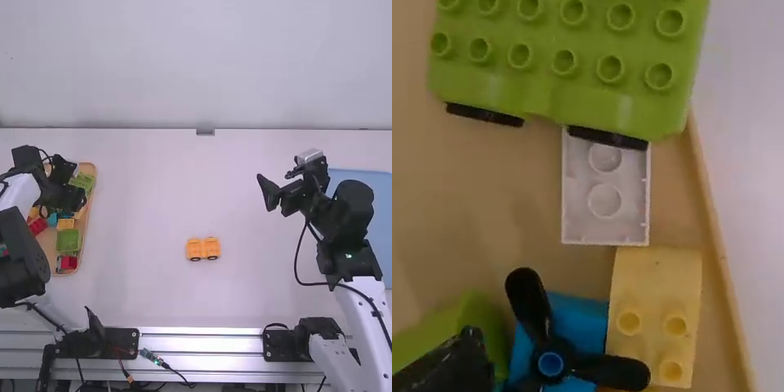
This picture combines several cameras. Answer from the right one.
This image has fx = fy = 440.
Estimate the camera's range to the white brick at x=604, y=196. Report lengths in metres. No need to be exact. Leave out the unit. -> 0.16
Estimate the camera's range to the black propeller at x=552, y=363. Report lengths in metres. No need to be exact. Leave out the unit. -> 0.15
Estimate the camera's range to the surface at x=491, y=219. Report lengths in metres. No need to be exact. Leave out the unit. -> 0.18
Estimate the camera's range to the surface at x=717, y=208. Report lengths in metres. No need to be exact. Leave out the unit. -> 0.17
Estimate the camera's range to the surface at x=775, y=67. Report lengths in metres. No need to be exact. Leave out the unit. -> 0.16
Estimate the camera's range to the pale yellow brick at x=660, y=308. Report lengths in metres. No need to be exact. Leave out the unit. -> 0.15
